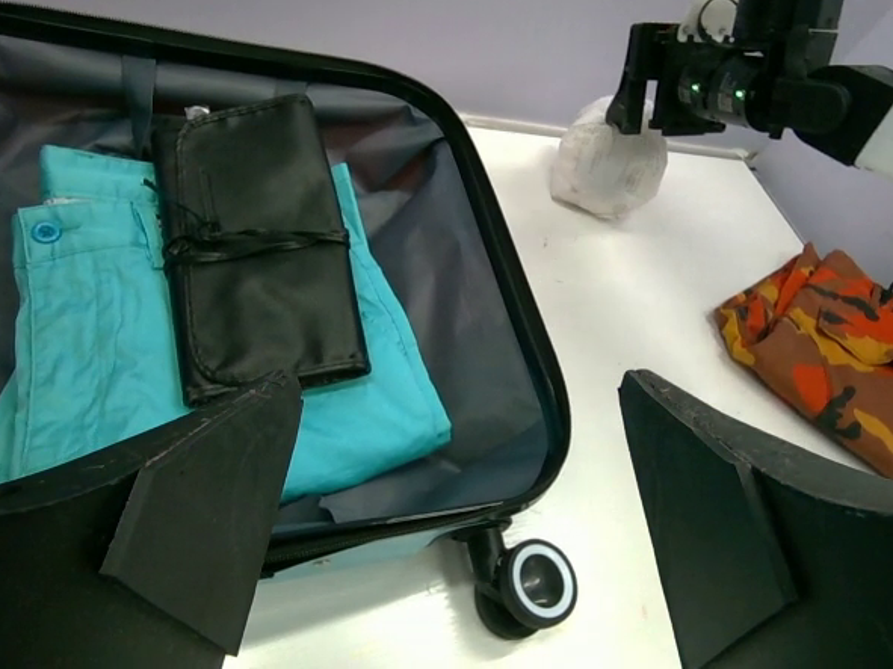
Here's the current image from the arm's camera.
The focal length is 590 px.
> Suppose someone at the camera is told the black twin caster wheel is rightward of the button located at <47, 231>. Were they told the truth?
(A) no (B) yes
(B) yes
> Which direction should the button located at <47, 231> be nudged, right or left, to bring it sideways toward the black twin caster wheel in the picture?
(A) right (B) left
(A) right
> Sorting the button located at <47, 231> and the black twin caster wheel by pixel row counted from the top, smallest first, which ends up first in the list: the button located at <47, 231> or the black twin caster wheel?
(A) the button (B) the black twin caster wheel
(A) the button
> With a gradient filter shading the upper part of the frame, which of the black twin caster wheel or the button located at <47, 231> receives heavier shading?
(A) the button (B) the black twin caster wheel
(A) the button
